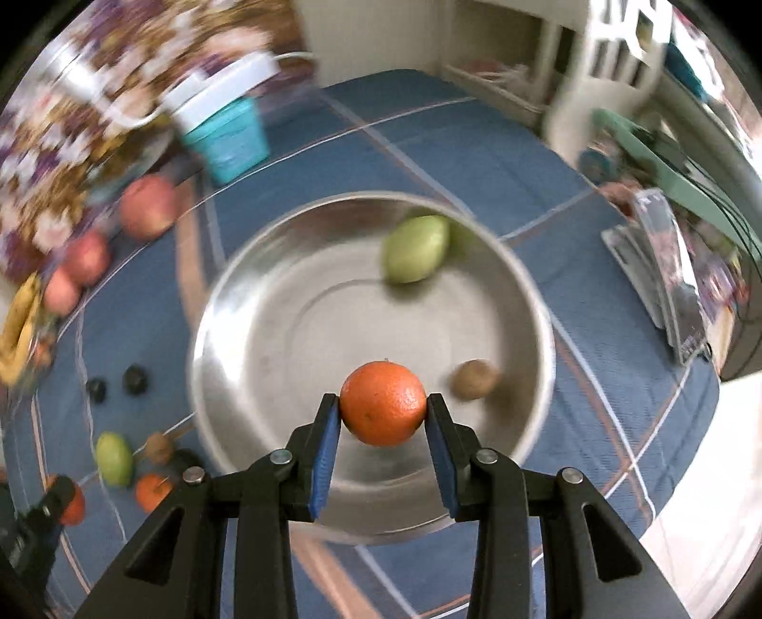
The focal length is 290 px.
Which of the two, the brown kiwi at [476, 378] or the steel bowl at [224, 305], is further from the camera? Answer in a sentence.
The steel bowl is farther.
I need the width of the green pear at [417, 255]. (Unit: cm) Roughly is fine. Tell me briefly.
About 5 centimeters, judging by the image.
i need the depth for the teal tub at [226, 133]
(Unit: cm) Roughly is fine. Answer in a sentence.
Its depth is about 22 centimeters.
